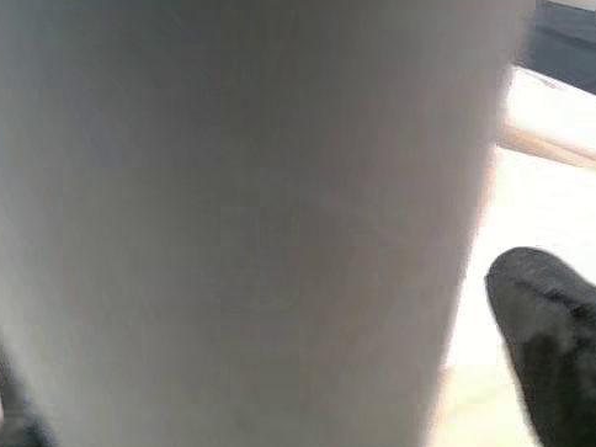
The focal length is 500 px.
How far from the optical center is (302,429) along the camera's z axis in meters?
0.054

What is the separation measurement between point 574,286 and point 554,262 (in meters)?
0.012

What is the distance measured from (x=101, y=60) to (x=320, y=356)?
3.3 cm

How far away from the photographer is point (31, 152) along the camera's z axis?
3.9 cm

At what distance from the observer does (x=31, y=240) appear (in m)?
0.044

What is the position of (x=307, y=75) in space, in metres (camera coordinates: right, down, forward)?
(0.001, -0.011, 0.038)

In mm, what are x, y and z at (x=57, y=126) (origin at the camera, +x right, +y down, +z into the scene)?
(-18, -7, 38)

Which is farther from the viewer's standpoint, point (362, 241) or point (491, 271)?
point (491, 271)

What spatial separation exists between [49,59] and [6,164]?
1.0cm

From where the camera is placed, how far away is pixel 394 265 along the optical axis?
0.048m

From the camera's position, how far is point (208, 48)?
1.39 inches

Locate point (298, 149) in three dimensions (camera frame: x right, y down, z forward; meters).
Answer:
(0.000, -0.006, 0.040)

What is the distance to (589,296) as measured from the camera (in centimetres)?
6.9

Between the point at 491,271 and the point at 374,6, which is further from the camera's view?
the point at 491,271

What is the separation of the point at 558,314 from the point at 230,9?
0.194 ft

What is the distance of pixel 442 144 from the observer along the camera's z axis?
44 mm

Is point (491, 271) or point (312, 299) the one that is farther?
point (491, 271)

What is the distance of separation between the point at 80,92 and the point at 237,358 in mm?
27

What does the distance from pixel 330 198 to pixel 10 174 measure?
1.03 inches

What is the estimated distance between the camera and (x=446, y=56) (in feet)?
0.131

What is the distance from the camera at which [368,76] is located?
0.039 m
